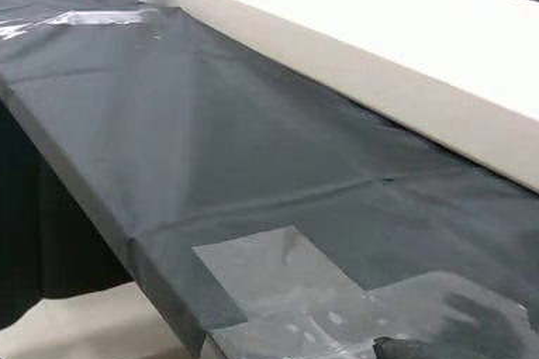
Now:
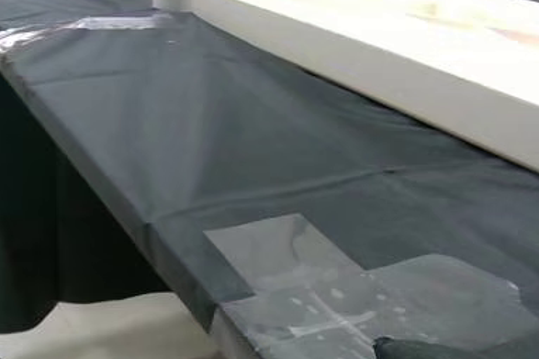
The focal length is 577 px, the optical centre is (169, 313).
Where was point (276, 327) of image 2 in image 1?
[271, 358]
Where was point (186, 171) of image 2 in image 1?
[173, 179]
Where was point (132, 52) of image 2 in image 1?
[117, 49]
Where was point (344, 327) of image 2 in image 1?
[344, 357]
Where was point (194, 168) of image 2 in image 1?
[182, 176]
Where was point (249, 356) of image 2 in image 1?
out of view
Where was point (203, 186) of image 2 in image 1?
[191, 197]
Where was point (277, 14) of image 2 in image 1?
[268, 10]
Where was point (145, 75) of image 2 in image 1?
[130, 73]
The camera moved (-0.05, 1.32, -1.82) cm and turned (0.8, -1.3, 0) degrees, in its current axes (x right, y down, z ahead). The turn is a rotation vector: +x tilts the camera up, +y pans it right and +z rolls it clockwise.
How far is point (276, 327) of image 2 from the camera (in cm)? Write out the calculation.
Match in image 1: (271, 358)
Lens distortion: small
With the camera's turn undone = (271, 358) rotated by (-0.8, 1.3, 0) degrees = (285, 366)
Shift in y = 366 - 327 = 39 px
Pixels from centre = 366 - 313 = 53 px
Depth = (focal length * move down - pixels from centre * move ahead) / shift = (577 * 1.32 - 53 * (-1.82)) / 39 = (761.64 - (-96.46)) / 39 = 858.1 / 39 = 22.0 cm
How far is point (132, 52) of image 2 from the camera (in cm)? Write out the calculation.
Match in image 1: (117, 49)
Lens distortion: small
With the camera's turn undone = (117, 49) rotated by (-0.8, 1.3, 0) degrees = (130, 59)
Shift in y = 59 - 52 = 7 px, too small to triangulate
Depth ~ 48.5 cm
